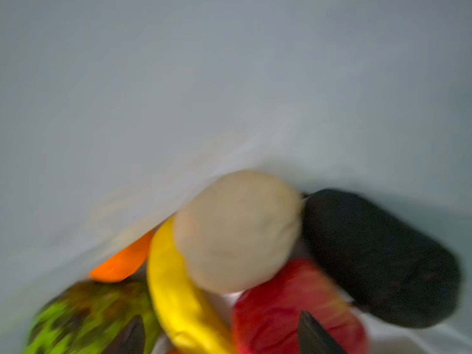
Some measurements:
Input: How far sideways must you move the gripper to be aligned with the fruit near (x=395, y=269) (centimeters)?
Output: right 9.6 cm
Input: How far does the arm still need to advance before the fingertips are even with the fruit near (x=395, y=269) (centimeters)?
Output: 2.4 cm
